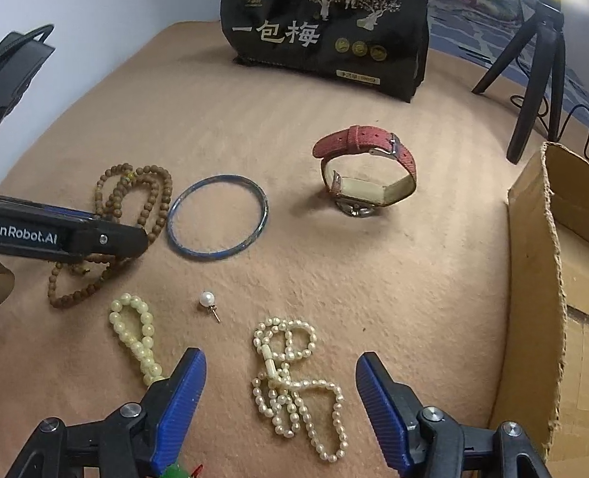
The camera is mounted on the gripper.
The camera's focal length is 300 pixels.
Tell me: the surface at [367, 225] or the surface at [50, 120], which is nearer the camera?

surface at [367, 225]

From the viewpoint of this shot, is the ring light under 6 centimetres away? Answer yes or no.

No ring light in view.

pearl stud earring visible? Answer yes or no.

Yes.

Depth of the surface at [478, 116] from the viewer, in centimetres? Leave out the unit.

26.1

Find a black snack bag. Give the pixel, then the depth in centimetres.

[327, 25], 24.8 centimetres

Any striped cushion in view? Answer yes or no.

No.

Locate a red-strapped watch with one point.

[366, 173]

